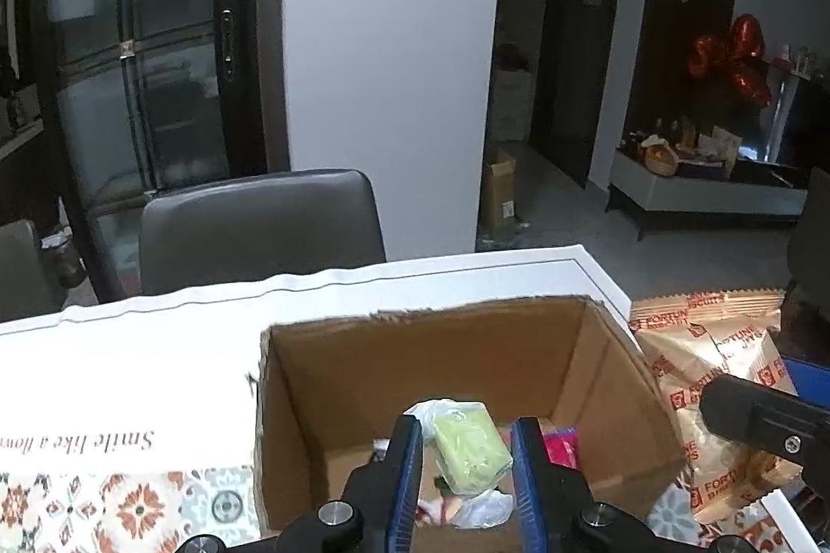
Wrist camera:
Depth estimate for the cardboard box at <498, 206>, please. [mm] 1500
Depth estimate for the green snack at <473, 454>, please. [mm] 115
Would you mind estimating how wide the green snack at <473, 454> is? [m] 0.018
